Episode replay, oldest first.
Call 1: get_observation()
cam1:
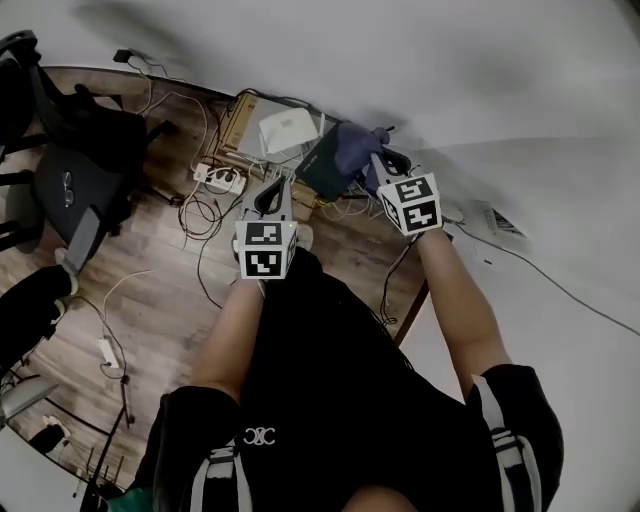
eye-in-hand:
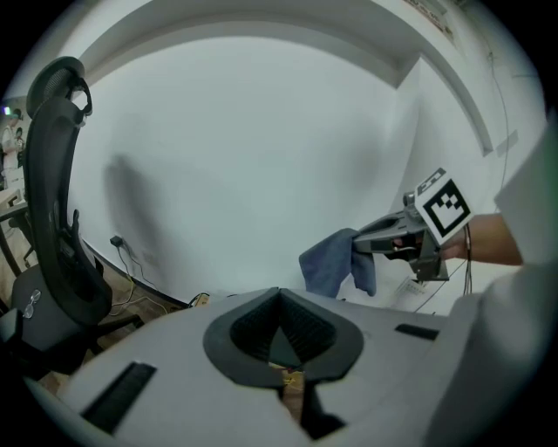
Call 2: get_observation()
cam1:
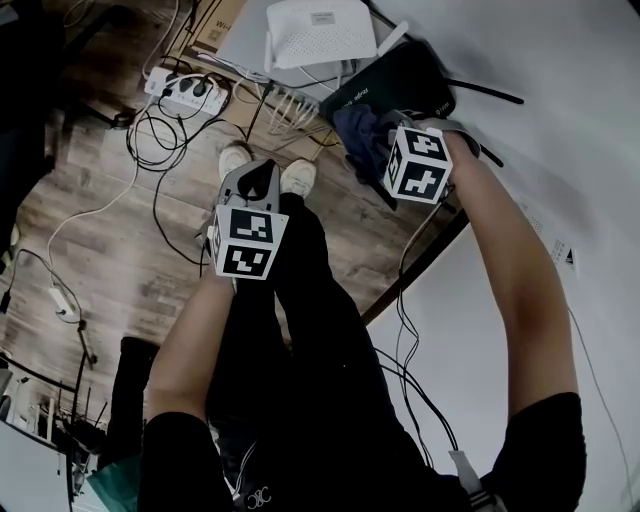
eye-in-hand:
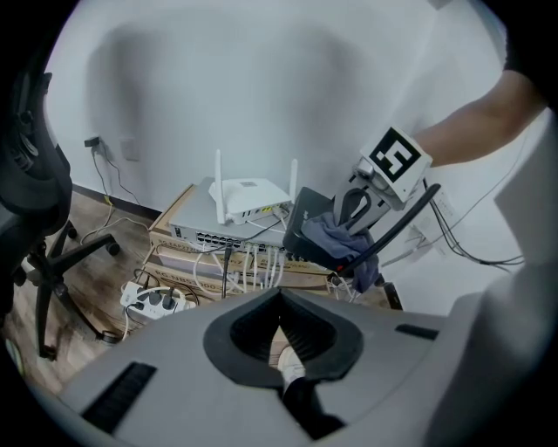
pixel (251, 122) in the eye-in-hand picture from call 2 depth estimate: 314 millimetres.
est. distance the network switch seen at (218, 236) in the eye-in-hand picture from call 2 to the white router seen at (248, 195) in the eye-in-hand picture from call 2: 108 millimetres.
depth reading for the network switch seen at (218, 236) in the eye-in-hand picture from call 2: 227 millimetres.
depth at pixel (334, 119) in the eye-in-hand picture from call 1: 301 millimetres.
